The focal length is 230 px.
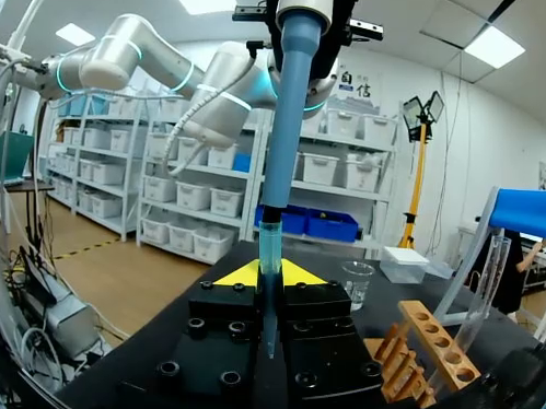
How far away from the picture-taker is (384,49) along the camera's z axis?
6.544ft

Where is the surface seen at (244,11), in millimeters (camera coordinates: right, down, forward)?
(-27, -177, 158)

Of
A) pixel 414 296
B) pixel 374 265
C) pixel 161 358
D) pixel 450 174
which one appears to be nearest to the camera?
pixel 161 358

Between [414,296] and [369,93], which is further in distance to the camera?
[369,93]

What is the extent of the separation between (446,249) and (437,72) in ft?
7.196

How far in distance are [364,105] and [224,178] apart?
1.728 meters

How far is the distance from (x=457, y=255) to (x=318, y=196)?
1.853 metres

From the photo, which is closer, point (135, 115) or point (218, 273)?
point (218, 273)

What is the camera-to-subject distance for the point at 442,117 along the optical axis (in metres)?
2.045

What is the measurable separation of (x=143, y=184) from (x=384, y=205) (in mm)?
2479

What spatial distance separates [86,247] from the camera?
1.723m

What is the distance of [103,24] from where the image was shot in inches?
69.37

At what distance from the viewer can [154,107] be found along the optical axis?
2.099 m

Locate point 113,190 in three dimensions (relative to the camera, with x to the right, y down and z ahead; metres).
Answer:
(-1.829, -0.104, 2.193)

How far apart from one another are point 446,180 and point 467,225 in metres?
0.614

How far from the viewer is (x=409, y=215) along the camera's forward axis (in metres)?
1.607

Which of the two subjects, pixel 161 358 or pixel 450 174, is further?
pixel 450 174

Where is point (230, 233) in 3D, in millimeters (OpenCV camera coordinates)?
(-415, 287, 2231)

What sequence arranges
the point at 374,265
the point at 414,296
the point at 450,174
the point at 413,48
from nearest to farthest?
the point at 414,296, the point at 374,265, the point at 413,48, the point at 450,174

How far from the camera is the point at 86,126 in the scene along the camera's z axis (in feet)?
8.096

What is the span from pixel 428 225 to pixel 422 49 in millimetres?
2000

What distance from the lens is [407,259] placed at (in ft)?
1.700

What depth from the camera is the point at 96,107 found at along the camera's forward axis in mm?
2400
